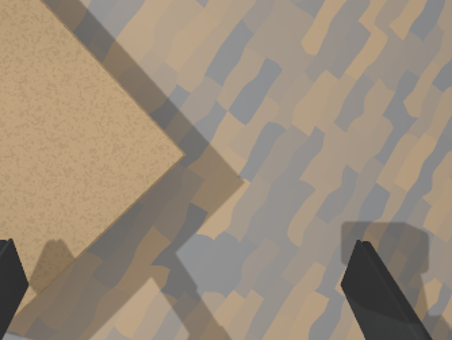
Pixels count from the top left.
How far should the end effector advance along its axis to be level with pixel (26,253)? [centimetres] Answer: Around 0.7 centimetres
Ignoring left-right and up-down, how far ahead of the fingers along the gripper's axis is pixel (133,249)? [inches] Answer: Around 1.9 inches
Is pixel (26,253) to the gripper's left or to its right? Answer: Left
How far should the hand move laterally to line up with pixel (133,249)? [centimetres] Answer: Left by 2.7 centimetres
